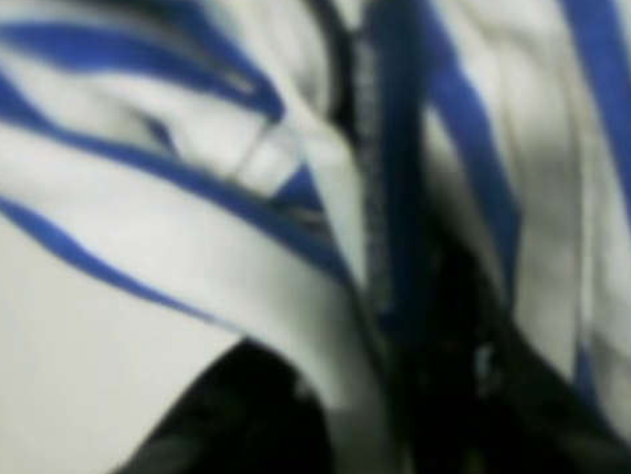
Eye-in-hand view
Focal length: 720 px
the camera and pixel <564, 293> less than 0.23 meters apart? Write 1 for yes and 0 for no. 1
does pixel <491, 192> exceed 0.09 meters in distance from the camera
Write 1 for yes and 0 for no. 1
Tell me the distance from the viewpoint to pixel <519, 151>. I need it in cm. 12.0 centimeters
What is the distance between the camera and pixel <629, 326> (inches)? 4.9 inches
